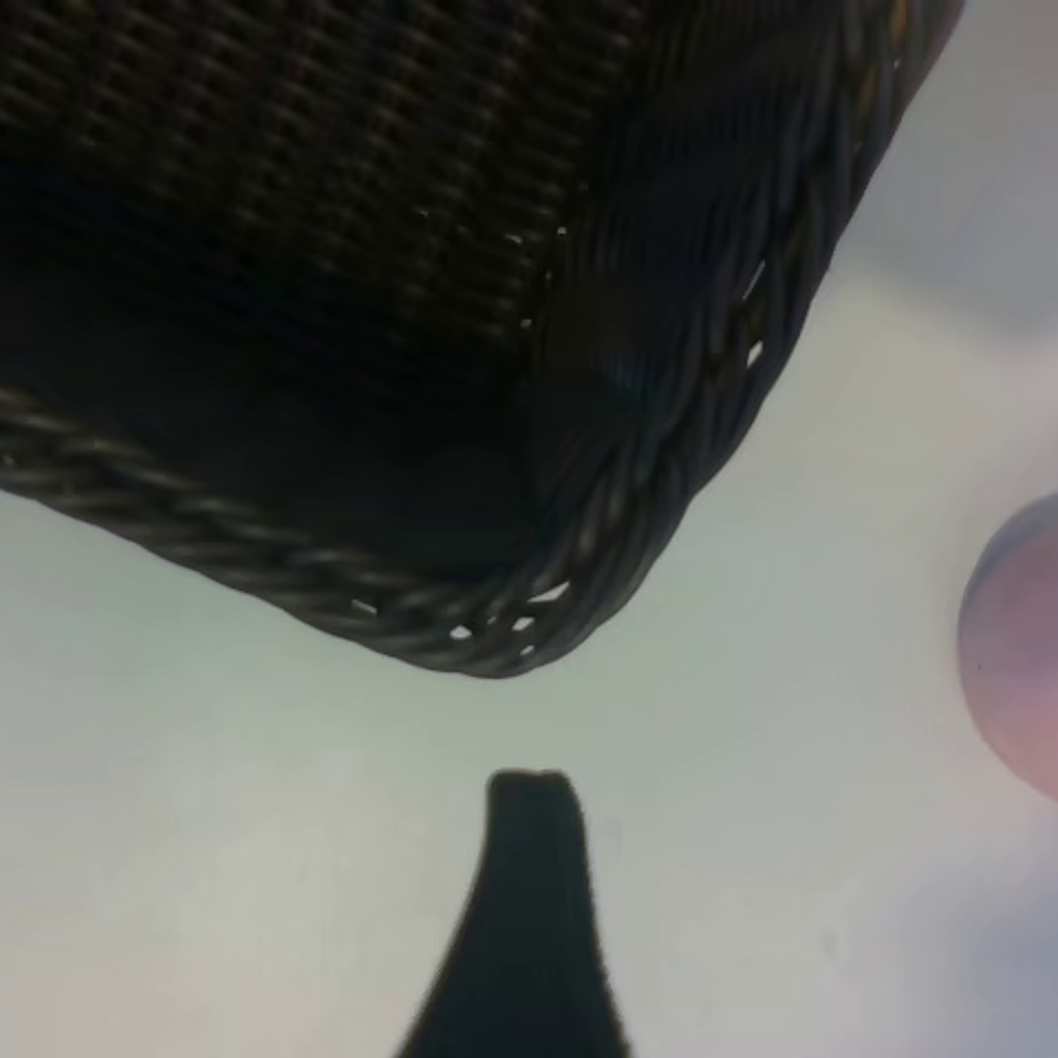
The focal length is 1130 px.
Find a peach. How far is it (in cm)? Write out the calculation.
Pixel: (1028, 649)
Edges: (1019, 512), (1019, 776)
Span in pixels = 776 - 512 = 264 px
Physical span ≈ 5.0 cm
Depth = focal length * physical span / span in pixels = 1130 * 5.0 / 264 = 21.4 cm
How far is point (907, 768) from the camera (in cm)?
22.1
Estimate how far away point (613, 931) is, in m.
0.225
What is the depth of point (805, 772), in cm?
22.2
